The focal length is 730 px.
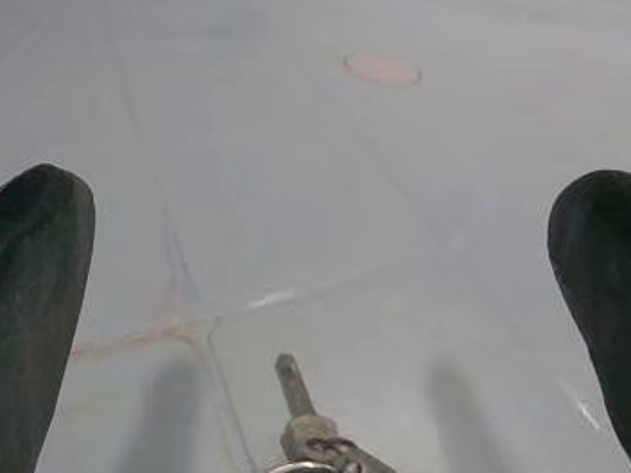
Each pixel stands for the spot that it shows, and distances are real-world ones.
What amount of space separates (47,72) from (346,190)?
16.6 centimetres

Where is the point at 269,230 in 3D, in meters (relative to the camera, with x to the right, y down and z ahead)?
(-0.017, -0.003, 0.268)

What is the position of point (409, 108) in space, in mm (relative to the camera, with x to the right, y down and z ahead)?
(49, -67, 381)

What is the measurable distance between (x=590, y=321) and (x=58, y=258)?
6.8 centimetres

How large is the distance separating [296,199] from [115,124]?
0.092 m

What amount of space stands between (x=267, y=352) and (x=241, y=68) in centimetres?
21.5

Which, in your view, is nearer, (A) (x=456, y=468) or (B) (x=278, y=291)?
(A) (x=456, y=468)

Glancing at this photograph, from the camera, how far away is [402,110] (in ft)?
1.238

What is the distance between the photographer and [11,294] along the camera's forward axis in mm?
71

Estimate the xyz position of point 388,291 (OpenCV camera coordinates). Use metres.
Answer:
(0.024, 0.018, 0.249)

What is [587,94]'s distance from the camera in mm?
435

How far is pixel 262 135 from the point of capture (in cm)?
33.1

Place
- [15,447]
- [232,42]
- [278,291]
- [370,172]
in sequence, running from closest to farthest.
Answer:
[15,447] → [278,291] → [370,172] → [232,42]

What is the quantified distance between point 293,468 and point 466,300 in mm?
94

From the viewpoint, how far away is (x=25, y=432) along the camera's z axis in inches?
3.04

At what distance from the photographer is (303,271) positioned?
251 mm

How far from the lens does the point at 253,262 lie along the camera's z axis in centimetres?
25.1

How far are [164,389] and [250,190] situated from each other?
0.108 metres

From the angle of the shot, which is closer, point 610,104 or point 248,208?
point 248,208

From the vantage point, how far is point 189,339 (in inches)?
8.54

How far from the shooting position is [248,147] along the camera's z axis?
0.319m

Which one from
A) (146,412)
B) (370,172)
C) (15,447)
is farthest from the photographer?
(370,172)

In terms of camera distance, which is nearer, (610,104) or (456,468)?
(456,468)
